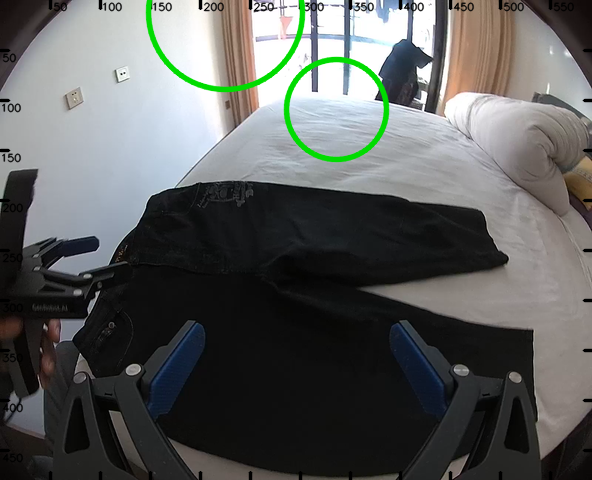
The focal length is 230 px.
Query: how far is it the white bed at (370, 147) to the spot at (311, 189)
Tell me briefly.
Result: Roughly 27.9 centimeters in a straight line.
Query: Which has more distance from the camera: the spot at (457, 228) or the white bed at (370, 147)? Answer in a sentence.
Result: I'd go with the white bed at (370, 147).
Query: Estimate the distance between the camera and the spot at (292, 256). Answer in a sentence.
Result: The spot at (292, 256) sits about 30.5 centimeters away.
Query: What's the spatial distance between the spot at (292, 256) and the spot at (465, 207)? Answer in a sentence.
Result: It comes to 40.8 centimeters.
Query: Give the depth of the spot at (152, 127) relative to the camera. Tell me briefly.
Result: About 102.3 centimeters from the camera.
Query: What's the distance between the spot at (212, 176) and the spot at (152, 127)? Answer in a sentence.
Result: I get 107.0 centimeters.
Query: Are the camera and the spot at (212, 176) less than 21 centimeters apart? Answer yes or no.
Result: No
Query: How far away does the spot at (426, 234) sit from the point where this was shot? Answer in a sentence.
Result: It's about 34.2 centimeters away.
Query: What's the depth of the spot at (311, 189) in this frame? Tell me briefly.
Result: Maybe 41.4 centimeters.
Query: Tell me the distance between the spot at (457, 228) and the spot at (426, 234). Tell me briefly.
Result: roughly 8.6 centimeters
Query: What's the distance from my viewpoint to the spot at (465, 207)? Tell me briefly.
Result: Close to 39.3 centimeters.
